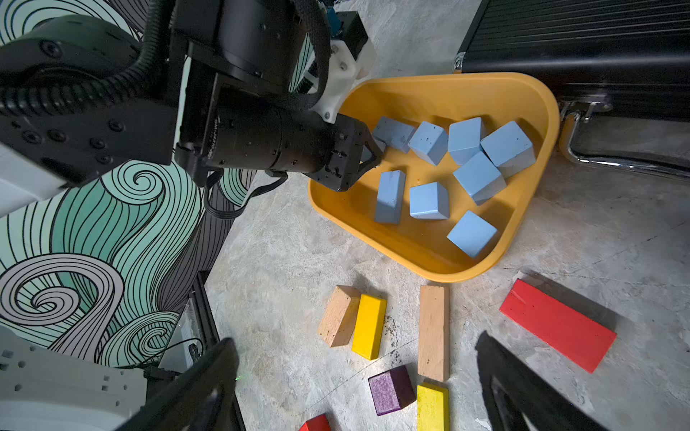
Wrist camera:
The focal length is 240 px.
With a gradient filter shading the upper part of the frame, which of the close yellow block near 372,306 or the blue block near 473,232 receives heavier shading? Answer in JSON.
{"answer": "the blue block"}

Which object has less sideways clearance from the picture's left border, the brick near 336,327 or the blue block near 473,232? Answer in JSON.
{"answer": "the brick"}

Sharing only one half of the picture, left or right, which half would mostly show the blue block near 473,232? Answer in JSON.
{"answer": "right"}

